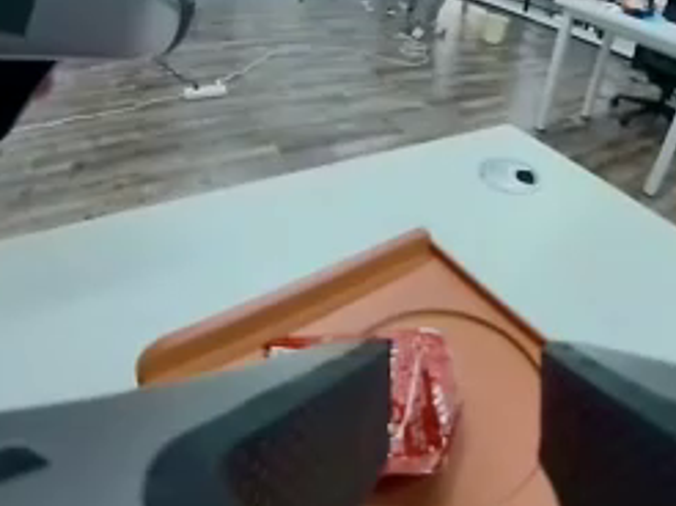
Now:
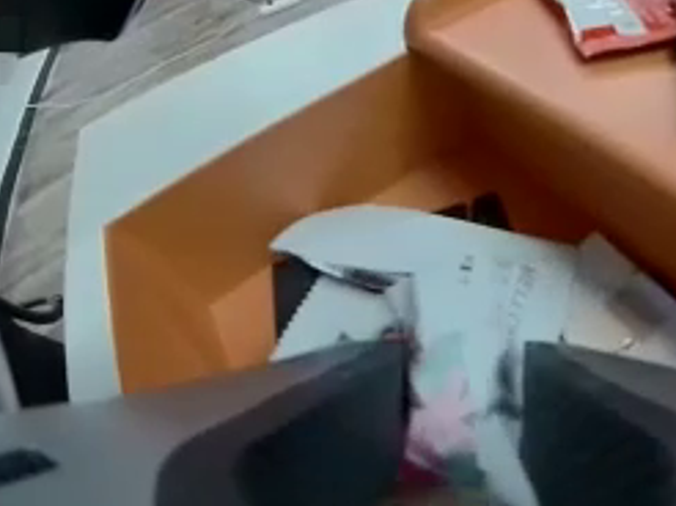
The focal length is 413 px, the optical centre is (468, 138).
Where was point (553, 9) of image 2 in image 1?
hidden
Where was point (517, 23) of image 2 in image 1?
hidden
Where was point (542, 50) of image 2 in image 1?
hidden
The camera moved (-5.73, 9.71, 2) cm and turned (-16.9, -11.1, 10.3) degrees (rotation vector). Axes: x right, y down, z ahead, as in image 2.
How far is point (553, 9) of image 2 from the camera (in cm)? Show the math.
Match in image 1: hidden, so can't triangulate
Depth ≈ 13.2 cm
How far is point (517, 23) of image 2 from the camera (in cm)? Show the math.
Match in image 1: hidden, so can't triangulate
Depth ≈ 12.8 cm
